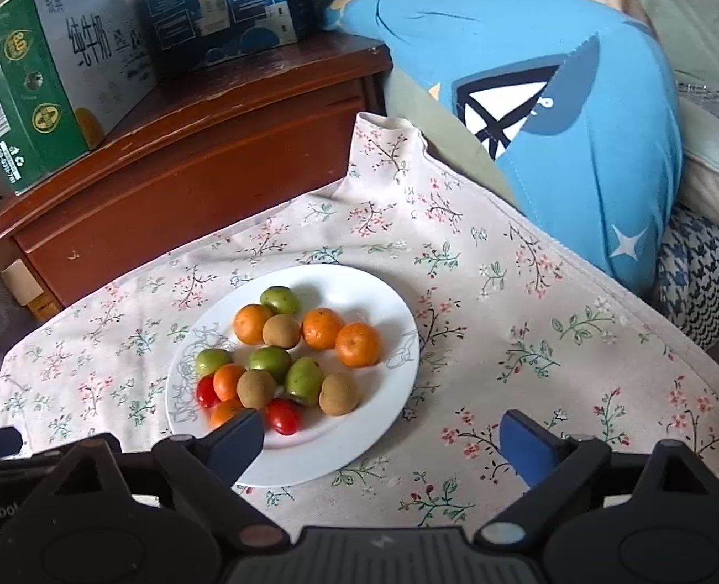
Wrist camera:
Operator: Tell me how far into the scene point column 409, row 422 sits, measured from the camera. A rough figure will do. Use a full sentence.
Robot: The camera is separated from point column 409, row 422 by 0.27 metres.
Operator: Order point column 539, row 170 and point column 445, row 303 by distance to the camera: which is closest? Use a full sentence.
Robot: Of point column 539, row 170 and point column 445, row 303, the camera is closer to point column 539, row 170.
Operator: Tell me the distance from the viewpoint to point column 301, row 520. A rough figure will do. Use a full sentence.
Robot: As far as I can tell, point column 301, row 520 is 0.23 metres from the camera.
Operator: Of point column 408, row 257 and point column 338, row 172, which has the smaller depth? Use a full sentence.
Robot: Looking at point column 408, row 257 and point column 338, row 172, what sits nearer the lens is point column 408, row 257.
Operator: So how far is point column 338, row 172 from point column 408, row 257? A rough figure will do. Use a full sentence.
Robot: The segment joining point column 338, row 172 and point column 408, row 257 has a length of 0.16 metres.
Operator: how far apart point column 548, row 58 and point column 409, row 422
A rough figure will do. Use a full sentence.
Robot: The real-world distance between point column 548, row 58 and point column 409, row 422 is approximately 0.24 metres.
